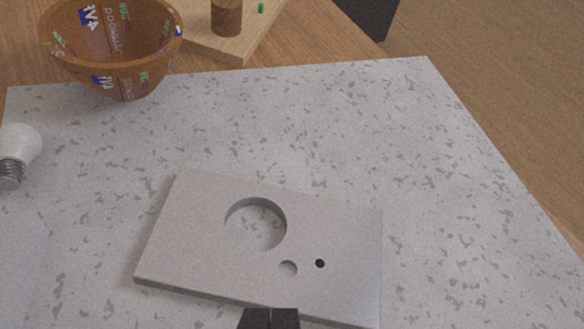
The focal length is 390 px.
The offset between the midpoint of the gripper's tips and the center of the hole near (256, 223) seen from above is 6.7 centimetres.
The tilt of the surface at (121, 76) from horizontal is 76 deg.
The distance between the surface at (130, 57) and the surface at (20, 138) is 10.4 centimetres.
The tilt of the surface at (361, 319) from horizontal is 0 deg.
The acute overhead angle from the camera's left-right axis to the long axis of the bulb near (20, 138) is 81 deg.
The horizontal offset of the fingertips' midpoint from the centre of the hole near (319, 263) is 5.4 centimetres.
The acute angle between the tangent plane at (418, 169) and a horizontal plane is 0 deg.
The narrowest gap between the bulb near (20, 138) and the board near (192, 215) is 7.7 centimetres.
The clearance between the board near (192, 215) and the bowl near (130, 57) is 6.1 centimetres.
